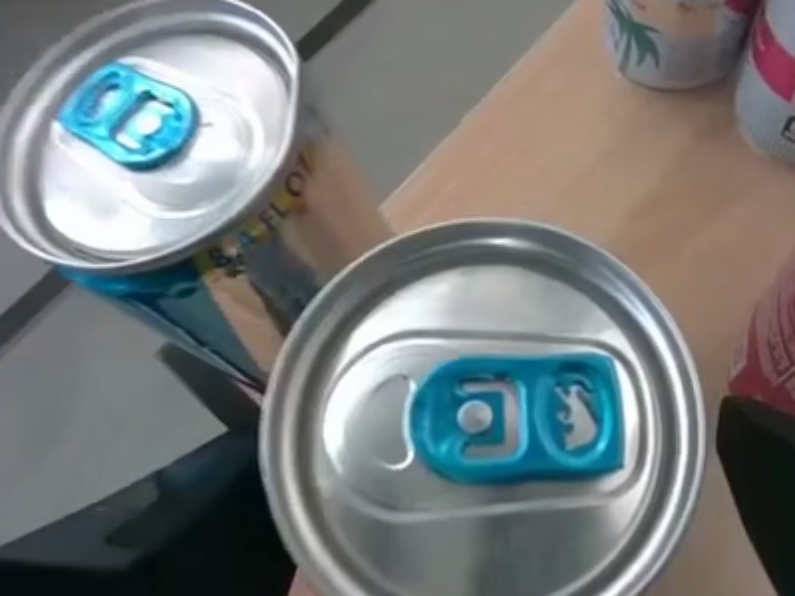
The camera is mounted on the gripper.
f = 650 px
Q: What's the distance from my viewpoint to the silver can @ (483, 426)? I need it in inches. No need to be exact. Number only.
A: 3
